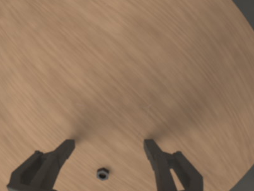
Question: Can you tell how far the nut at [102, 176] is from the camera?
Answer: Maybe 137 millimeters.

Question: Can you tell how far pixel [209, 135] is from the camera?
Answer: Maybe 139 millimeters.

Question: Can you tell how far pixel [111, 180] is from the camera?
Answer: Maybe 141 millimeters.

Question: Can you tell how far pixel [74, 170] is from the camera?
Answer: Maybe 138 millimeters.

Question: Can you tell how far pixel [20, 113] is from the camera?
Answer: Maybe 129 millimeters.

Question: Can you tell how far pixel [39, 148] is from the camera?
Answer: Maybe 134 millimeters.

